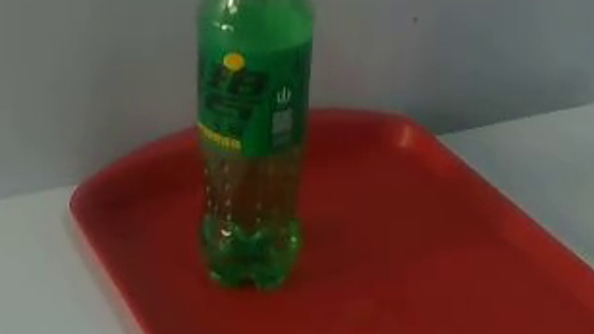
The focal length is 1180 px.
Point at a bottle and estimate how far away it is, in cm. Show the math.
Position in the image: (255, 24)
Edges: (200, 70), (310, 72)
Size in the image = √((310 - 200)² + (72 - 70)²) = 110 px
True size ≈ 5.6 cm
Depth = focal length · true size / size in the image = 1180 · 5.6 / 110 = 60.1 cm
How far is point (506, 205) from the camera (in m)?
0.730
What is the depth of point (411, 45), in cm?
79.6
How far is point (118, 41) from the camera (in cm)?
72.0
